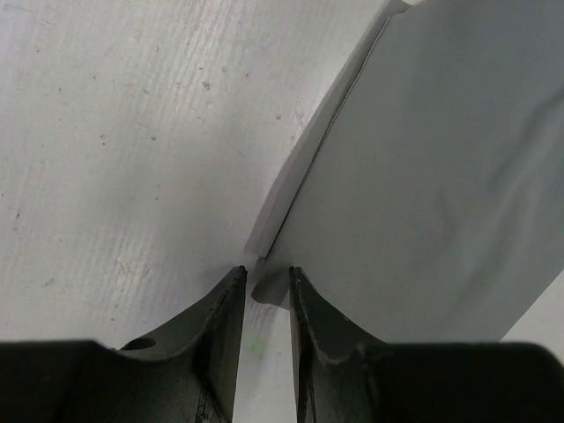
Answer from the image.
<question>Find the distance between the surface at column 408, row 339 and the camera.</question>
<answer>0.181 metres</answer>
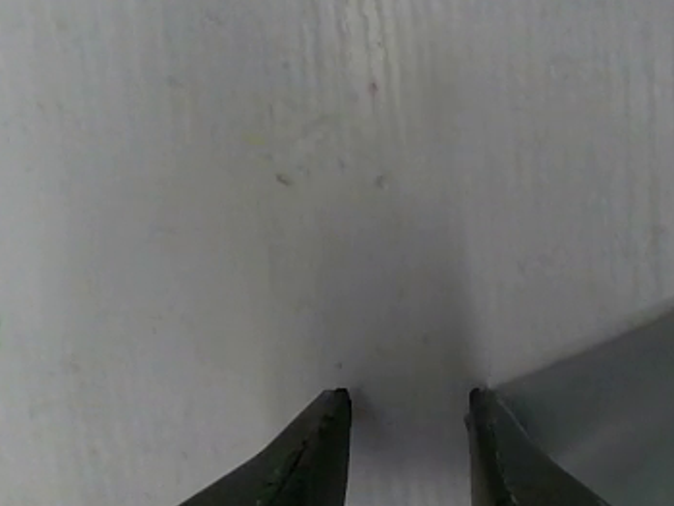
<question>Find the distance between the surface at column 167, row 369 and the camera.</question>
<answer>0.158 metres</answer>
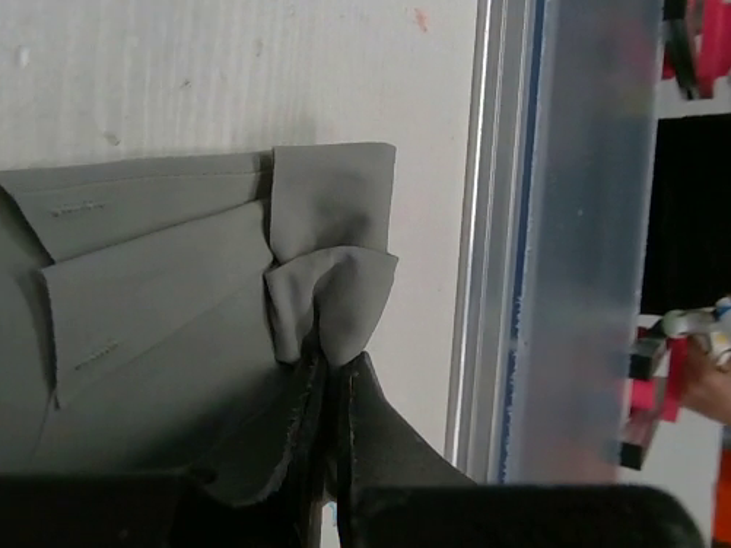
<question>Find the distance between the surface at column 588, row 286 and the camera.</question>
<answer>0.434 metres</answer>
